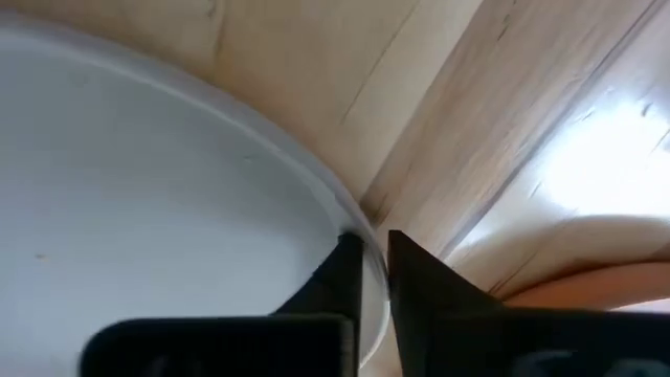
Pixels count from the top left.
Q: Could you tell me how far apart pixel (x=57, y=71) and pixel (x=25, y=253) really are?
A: 71 mm
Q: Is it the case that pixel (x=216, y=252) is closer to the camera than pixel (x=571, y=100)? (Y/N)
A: N
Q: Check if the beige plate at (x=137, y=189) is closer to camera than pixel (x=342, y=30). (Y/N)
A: N
